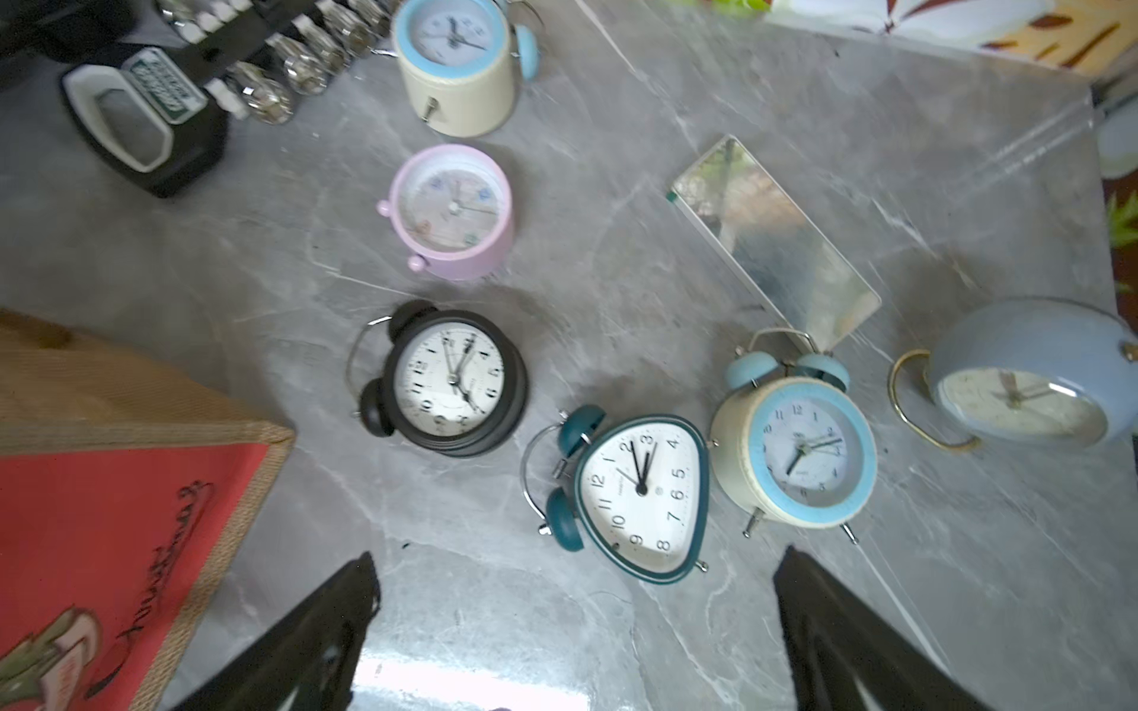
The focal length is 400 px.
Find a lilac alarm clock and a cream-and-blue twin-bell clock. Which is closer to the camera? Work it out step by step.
Lilac alarm clock: pixel (448, 205), depth ≈ 28.8 cm
Cream-and-blue twin-bell clock: pixel (792, 438), depth ≈ 24.3 cm
Depths: 24.3 < 28.8
Closer to the camera: cream-and-blue twin-bell clock
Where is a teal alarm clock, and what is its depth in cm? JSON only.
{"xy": [638, 505], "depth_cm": 23.5}
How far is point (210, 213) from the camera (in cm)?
30.3
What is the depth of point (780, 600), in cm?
8.8
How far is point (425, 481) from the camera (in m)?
0.27
